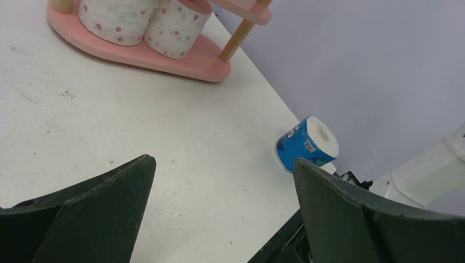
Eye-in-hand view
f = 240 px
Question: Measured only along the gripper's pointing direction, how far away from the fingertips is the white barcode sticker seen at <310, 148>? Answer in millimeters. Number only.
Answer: 214

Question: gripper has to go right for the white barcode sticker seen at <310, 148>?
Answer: yes

